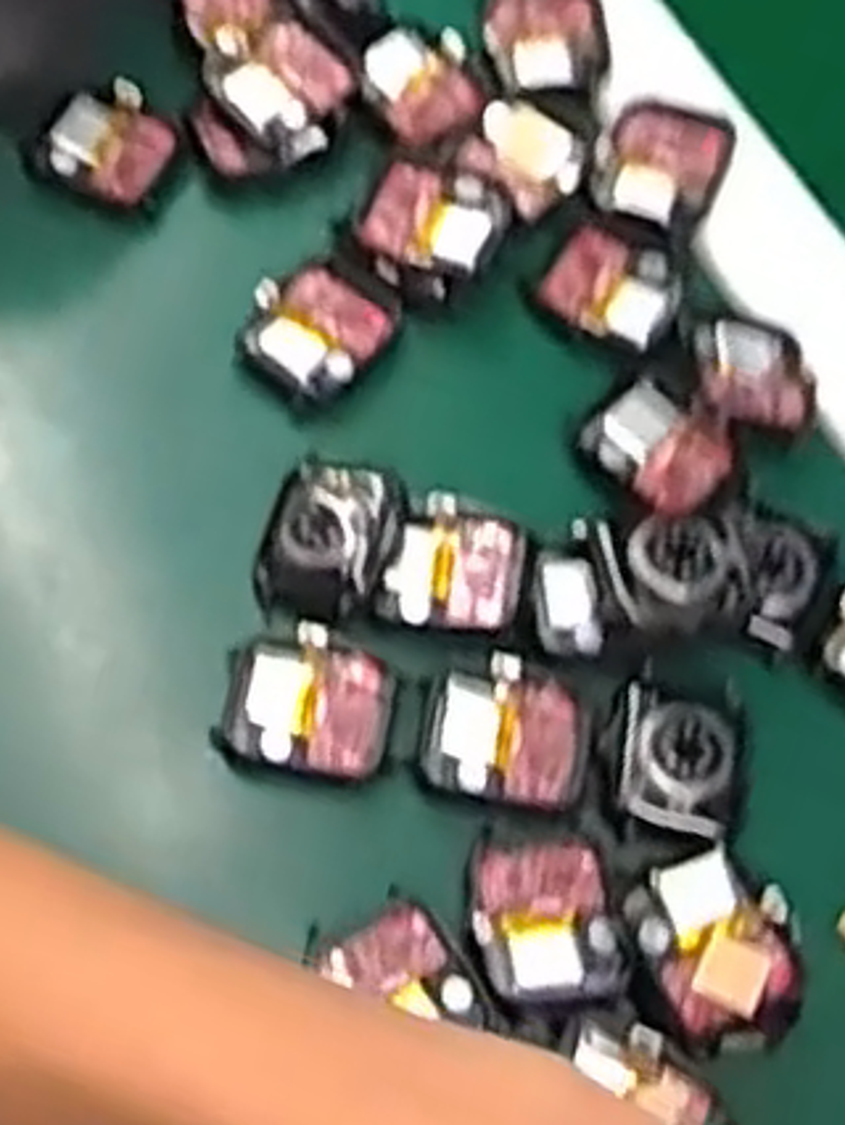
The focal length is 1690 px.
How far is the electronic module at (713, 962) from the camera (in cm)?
41.2
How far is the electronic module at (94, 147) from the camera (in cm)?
52.3
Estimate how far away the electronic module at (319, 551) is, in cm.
46.1
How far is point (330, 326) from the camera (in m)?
0.491
